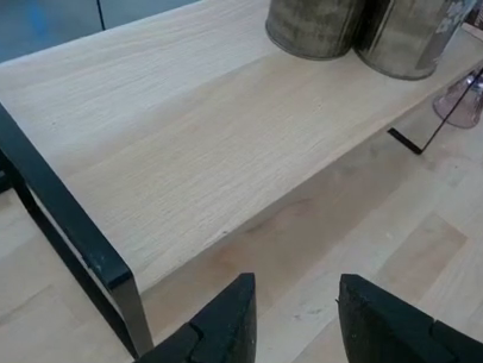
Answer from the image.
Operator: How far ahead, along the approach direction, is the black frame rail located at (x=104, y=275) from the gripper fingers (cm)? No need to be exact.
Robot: 4 cm
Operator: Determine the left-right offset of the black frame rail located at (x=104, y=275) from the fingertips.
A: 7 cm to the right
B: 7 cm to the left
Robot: B
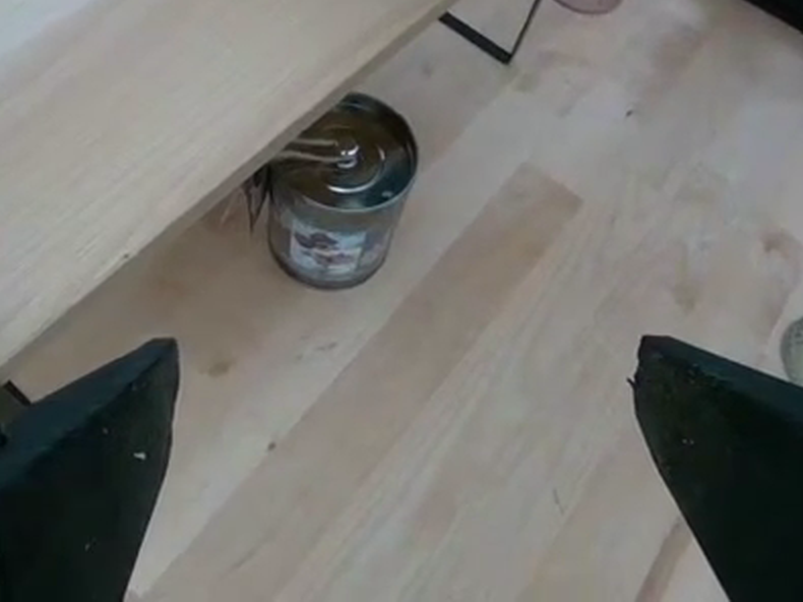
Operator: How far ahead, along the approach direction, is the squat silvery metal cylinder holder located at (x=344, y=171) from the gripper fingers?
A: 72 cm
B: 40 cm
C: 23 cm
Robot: C
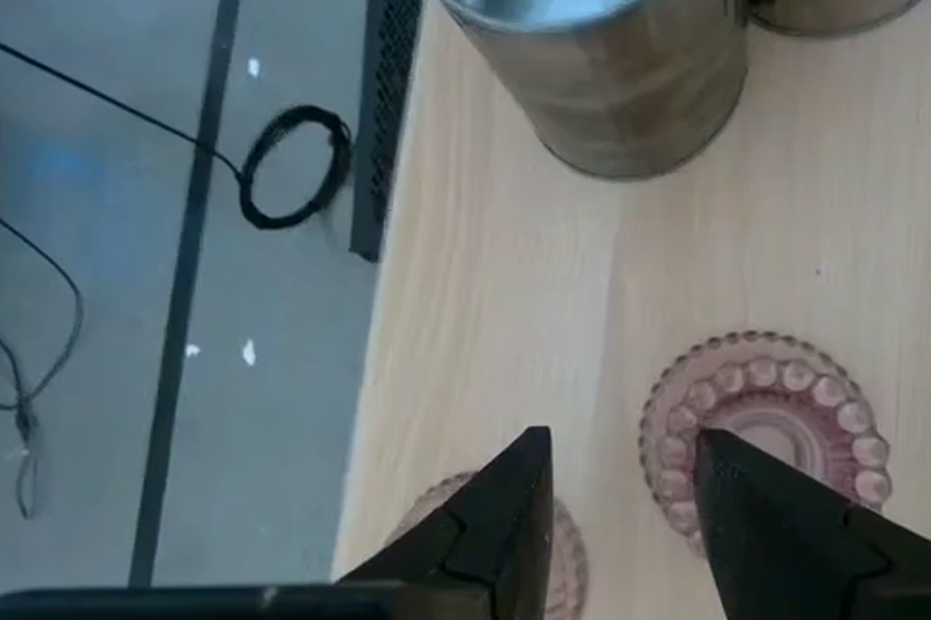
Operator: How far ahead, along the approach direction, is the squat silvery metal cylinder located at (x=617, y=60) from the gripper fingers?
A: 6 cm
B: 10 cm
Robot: A
